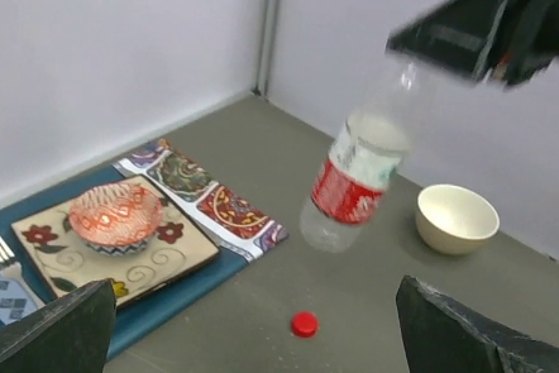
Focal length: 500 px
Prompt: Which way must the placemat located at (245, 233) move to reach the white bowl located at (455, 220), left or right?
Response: right

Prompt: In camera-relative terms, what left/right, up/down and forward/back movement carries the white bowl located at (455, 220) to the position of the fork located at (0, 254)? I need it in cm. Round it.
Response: left by 64 cm, down by 5 cm, back by 11 cm

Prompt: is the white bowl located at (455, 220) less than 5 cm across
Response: no

